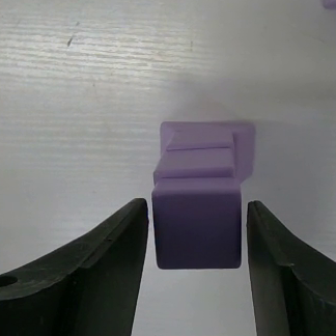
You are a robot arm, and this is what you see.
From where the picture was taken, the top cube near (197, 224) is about 13.7 cm away.
